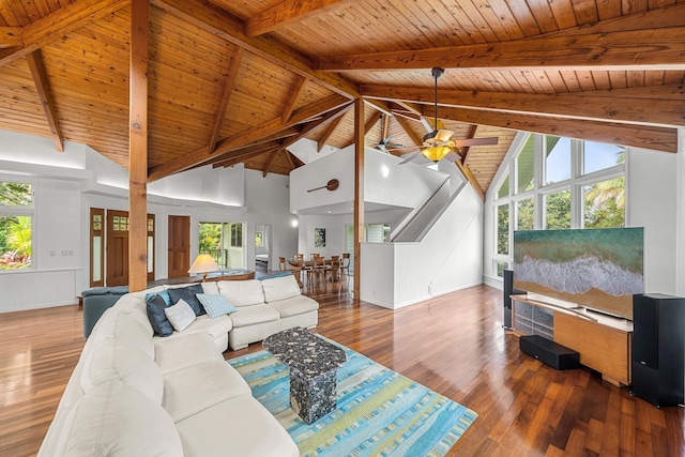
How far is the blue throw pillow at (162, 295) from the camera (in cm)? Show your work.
Endpoints: (145, 298), (170, 298)
Real span ≈ 30.7 cm
Apparent span = 170 - 145 = 25 px
Focal length ≈ 270 px
Distance from the camera = focal length * real span / apparent span = 270 * 30.7 / 25 = 331.6 cm
